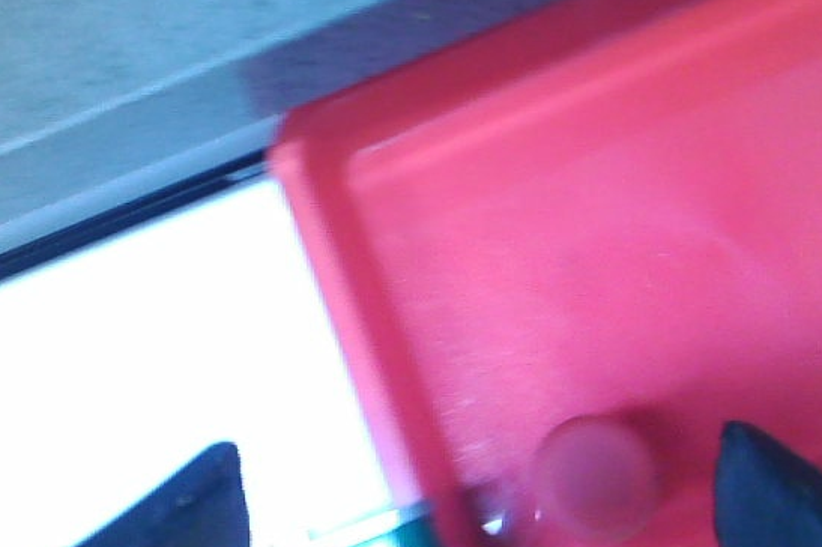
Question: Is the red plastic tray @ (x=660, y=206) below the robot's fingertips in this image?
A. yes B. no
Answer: B.

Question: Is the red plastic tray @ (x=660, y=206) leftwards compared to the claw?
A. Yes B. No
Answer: B.

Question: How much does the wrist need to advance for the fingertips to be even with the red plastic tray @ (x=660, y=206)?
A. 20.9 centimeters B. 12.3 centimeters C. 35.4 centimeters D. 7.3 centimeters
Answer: A.

